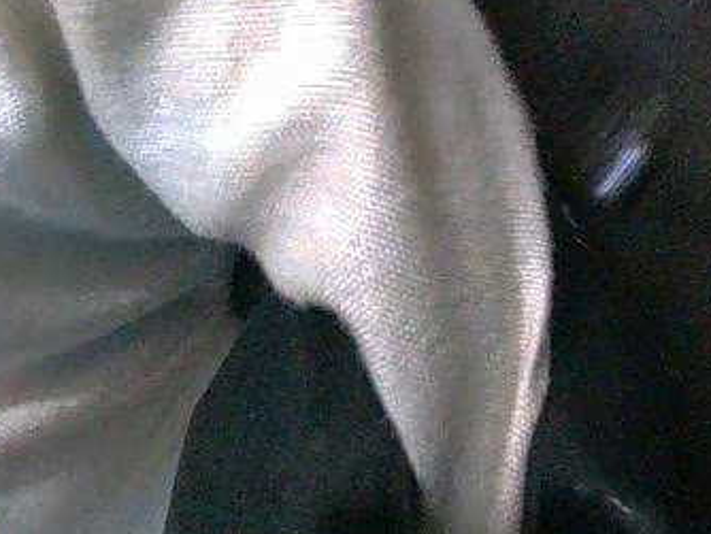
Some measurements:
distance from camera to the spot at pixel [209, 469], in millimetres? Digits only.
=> 65
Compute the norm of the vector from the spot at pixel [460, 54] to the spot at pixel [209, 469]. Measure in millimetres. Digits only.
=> 35
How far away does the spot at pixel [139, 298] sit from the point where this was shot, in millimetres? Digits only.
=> 82
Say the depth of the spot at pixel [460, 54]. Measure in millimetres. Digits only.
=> 62
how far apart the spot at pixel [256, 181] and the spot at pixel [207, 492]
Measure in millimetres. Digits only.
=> 22
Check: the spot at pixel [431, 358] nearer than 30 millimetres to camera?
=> no
